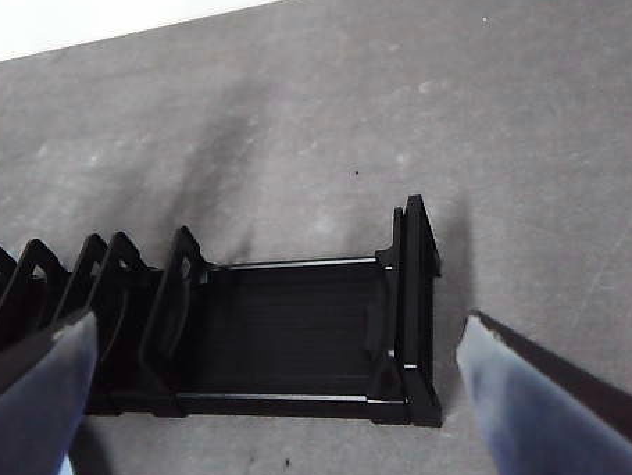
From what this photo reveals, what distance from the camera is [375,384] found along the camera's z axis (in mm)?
390

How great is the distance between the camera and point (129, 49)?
0.77 meters

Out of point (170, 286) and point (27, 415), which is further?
point (170, 286)

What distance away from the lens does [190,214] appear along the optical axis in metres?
0.56

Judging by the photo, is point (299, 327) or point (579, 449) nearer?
point (579, 449)

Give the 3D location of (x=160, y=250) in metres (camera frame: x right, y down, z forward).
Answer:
(-0.137, 0.012, 0.546)

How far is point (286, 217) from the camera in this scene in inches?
20.77

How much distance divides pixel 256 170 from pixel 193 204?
0.07 m

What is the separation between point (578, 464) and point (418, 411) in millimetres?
293

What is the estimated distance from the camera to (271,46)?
681 millimetres

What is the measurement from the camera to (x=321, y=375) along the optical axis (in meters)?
0.42

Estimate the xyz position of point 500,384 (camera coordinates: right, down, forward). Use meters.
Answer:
(0.033, 0.026, 0.115)

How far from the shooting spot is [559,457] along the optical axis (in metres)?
0.10

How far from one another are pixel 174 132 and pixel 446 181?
29.5 cm

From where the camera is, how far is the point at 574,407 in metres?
0.10

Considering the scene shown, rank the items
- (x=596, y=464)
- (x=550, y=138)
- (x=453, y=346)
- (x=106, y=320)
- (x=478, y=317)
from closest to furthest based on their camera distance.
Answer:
(x=596, y=464) < (x=478, y=317) < (x=453, y=346) < (x=106, y=320) < (x=550, y=138)

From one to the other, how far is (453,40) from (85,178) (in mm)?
394

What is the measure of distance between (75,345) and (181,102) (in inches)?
23.25

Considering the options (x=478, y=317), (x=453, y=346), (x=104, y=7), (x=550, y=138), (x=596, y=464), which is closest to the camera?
(x=596, y=464)

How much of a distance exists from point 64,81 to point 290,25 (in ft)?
1.00

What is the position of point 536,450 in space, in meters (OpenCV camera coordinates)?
(0.035, 0.034, 0.105)

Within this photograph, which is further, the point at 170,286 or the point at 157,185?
the point at 157,185

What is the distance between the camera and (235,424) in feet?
1.41
